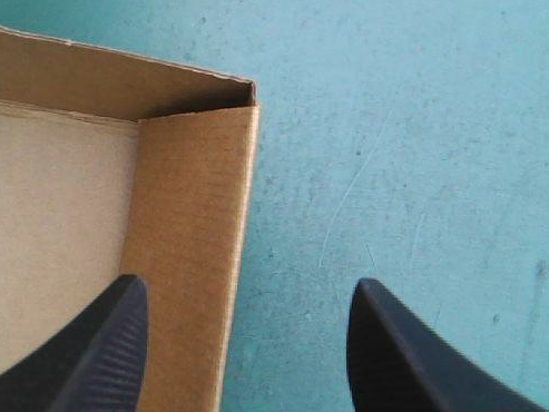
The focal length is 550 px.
measured depth of the spot at (107, 320): 9.6 cm
the spot at (264, 316) depth estimate: 29.7 cm
camera range to the spot at (461, 100): 31.4 cm
camera range to the spot at (295, 224): 30.0 cm
closest between the spot at (281, 251) and the spot at (361, 335): the spot at (361, 335)
the spot at (321, 33) distance from lens: 30.3 cm
